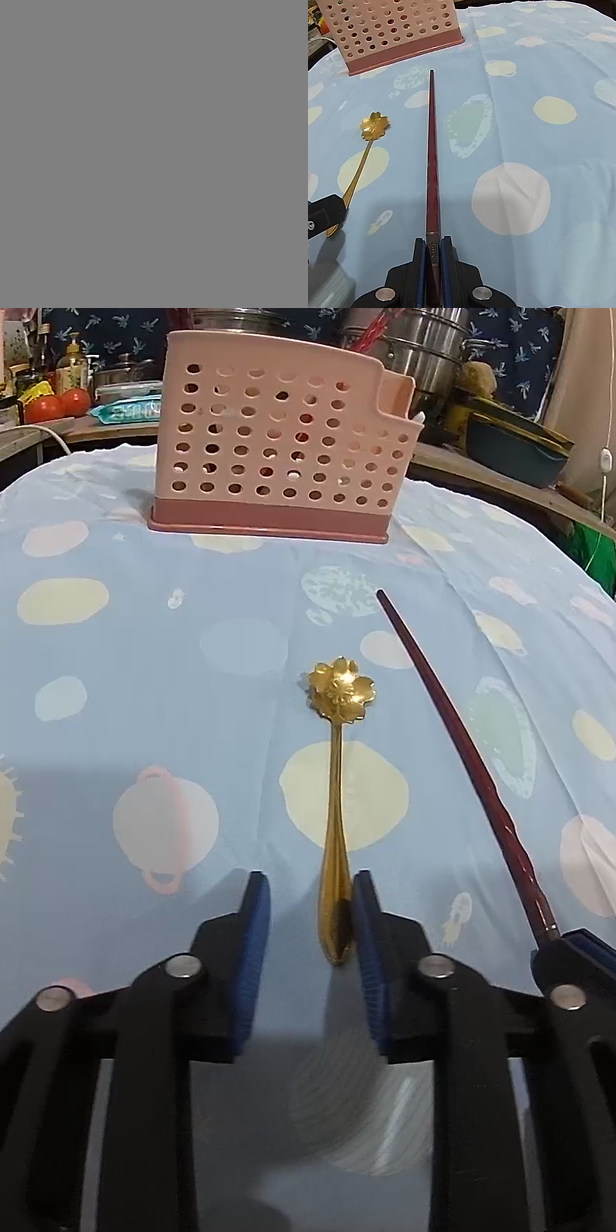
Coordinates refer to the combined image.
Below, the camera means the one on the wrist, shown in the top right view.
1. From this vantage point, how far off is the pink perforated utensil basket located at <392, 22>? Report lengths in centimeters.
About 30.3 centimeters
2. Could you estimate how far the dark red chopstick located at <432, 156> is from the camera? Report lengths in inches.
About 6.5 inches
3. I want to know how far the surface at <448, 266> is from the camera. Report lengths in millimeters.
About 87 millimeters
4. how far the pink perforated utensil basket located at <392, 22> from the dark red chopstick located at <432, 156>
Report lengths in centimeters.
About 24.6 centimeters
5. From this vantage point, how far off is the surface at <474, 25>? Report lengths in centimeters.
About 38.9 centimeters
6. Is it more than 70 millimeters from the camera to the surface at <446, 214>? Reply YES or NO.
YES
